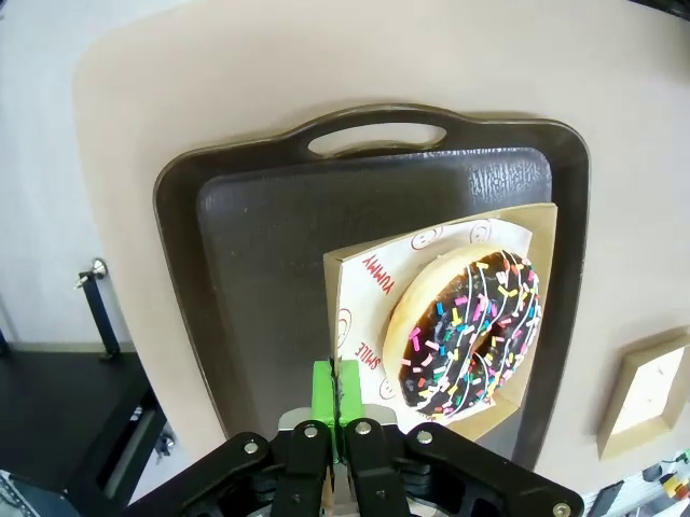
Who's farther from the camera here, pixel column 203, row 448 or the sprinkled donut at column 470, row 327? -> pixel column 203, row 448
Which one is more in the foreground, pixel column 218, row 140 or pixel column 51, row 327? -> pixel column 218, row 140
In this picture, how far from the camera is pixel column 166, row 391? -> 12.6 in
